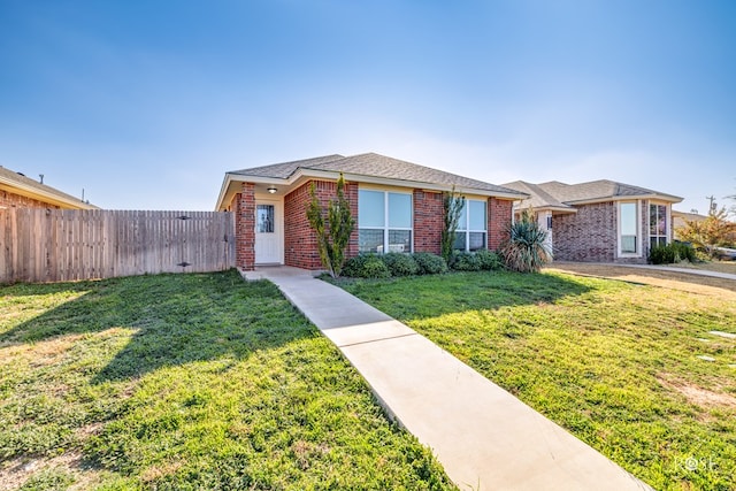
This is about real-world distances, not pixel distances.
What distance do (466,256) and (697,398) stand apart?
7.78 meters

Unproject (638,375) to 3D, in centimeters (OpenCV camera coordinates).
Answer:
(301, 144, 335)

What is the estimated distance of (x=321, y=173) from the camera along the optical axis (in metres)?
8.55

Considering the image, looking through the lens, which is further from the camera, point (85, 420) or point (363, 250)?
point (363, 250)

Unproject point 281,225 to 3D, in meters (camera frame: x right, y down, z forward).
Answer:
(-3.49, -0.79, 12.15)

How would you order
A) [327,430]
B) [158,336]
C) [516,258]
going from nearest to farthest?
[327,430]
[158,336]
[516,258]

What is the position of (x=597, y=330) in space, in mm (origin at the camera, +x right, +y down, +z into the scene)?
(3669, 1361, 4832)

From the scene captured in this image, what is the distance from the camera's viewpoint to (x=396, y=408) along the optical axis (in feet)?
8.20

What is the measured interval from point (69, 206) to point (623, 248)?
28845 mm

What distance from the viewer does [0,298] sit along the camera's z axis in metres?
6.35

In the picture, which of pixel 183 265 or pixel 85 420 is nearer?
pixel 85 420

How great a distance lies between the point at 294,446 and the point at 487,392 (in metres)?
1.78

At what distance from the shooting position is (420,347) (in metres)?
3.79

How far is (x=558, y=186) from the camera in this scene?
68.6 feet

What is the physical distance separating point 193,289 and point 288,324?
3.82 meters

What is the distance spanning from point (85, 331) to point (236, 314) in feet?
6.63

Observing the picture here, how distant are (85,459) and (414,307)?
4.51 m

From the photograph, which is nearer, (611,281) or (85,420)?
(85,420)

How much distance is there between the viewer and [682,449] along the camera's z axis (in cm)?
221

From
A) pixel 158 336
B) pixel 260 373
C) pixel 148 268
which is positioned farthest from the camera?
pixel 148 268

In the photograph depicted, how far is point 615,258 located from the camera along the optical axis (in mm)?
16188

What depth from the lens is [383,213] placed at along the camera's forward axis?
9938 millimetres

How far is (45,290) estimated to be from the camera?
7.15 m
